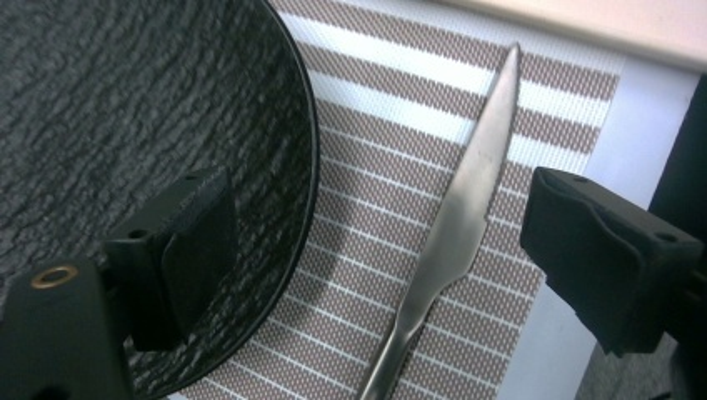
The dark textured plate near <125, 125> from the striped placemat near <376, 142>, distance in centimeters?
12
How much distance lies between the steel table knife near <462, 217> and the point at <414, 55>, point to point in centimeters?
7
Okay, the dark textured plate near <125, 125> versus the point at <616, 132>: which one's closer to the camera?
point at <616, 132>
